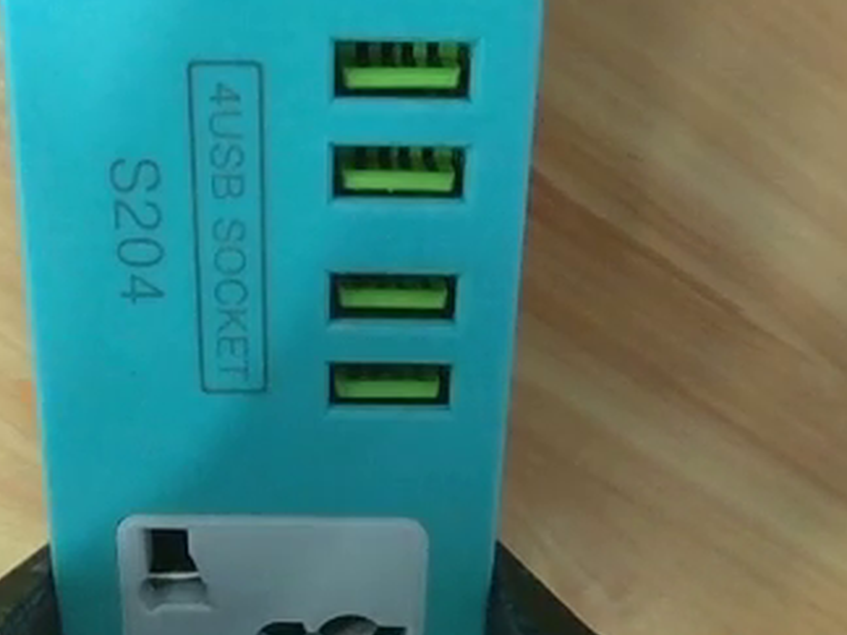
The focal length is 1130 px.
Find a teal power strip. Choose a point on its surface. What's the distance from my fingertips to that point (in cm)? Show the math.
Where the fingertips would meet: pixel (279, 565), depth ≈ 14.9 cm
Teal power strip: pixel (267, 43), depth ≈ 10.1 cm
Ahead = object depth - fingertip depth = 10.1 - 14.9 = -4.8 cm
Right of the fingertips ≈ 0.1 cm
Down from the fingertips ≈ -5.3 cm
Total distance = √(ahead² + right² + down²) = √((-4.8)² + 0.1² + (-5.3)²) = 7.2 cm
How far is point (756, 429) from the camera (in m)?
0.15
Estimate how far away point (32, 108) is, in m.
0.10
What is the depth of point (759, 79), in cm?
13.4
